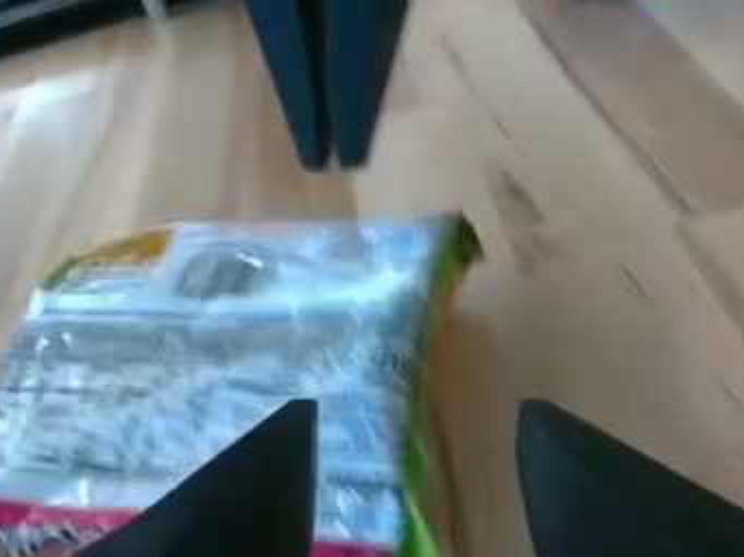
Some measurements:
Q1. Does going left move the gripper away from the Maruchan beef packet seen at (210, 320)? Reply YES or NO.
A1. NO.

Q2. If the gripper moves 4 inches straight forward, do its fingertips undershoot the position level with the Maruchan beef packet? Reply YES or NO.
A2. NO.

